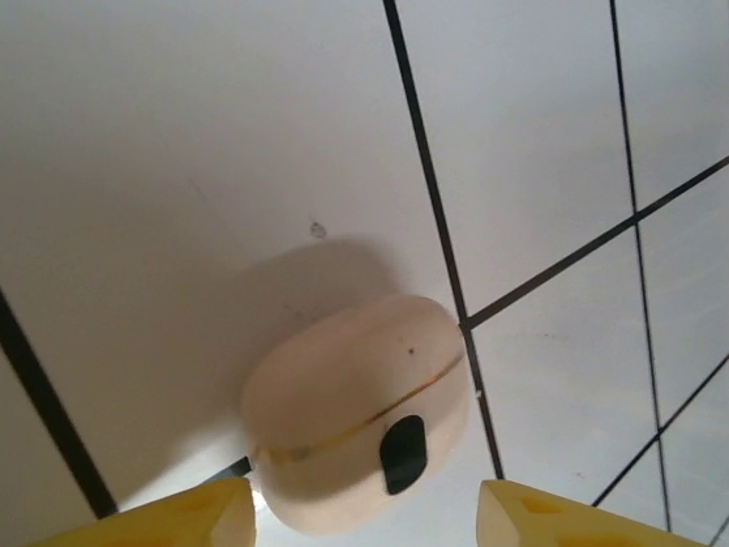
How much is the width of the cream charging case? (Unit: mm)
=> 51
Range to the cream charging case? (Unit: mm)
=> 99
